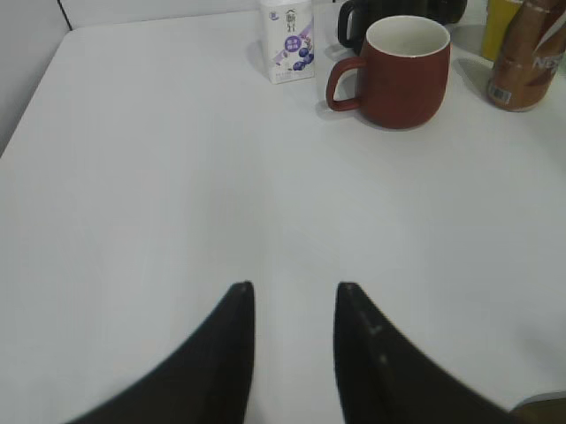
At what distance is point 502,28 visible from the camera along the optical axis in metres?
0.489

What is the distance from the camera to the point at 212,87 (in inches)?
20.52

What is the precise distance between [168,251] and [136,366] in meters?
0.095

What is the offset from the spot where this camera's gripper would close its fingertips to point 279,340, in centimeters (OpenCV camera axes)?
(-0.5, 6.5, 18.5)

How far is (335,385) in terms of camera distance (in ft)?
0.925

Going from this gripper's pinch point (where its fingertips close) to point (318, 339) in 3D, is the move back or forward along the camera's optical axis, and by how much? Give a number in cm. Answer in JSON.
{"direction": "forward", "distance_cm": 18.3}

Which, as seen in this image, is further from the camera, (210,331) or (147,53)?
(147,53)

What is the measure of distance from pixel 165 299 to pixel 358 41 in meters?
0.371

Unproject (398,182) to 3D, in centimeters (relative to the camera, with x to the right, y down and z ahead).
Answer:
(10.5, -1.3, 39.9)

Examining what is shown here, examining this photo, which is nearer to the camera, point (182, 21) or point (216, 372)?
point (216, 372)

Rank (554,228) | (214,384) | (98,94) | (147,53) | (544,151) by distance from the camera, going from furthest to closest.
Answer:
(147,53)
(98,94)
(544,151)
(554,228)
(214,384)

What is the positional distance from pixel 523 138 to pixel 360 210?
0.188 metres

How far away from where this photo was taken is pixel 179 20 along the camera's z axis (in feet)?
2.114

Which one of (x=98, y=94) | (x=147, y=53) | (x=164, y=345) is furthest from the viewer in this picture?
(x=147, y=53)

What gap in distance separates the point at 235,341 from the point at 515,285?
297 mm

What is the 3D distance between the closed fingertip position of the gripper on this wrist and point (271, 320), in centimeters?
20.3

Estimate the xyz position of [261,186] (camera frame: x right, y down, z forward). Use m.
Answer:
(-0.021, -0.009, 0.405)

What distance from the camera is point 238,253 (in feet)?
1.167

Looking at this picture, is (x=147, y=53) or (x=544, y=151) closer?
(x=544, y=151)

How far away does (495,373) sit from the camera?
0.281m

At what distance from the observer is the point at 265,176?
415 millimetres

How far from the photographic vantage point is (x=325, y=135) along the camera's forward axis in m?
0.450

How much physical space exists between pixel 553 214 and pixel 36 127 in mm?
521

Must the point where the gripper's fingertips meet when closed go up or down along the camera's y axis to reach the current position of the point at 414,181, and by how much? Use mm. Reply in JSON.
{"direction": "up", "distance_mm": 49}

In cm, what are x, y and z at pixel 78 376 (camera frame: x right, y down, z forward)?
(-13.8, 12.2, 29.6)

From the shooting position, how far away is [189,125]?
0.474 m

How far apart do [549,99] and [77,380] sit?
50.8cm
